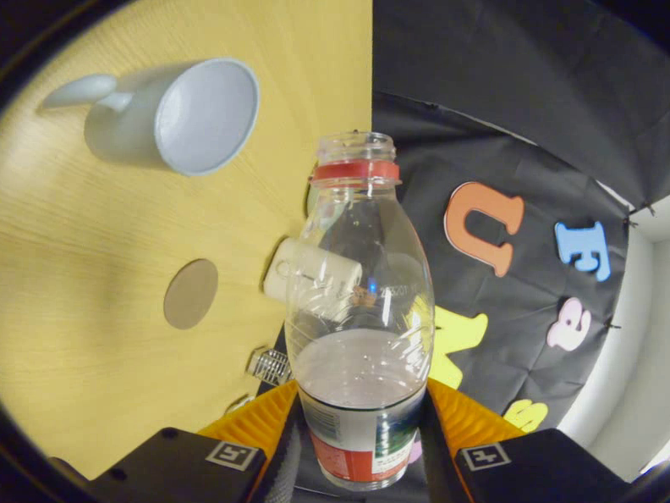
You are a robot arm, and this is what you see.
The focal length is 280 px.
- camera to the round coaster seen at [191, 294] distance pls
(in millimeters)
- 365 mm
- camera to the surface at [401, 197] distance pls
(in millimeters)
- 848 mm
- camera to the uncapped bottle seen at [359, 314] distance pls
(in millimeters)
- 87 mm
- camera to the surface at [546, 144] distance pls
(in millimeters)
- 807 mm
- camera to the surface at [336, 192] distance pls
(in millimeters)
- 98 mm
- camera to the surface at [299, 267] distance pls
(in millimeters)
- 98 mm
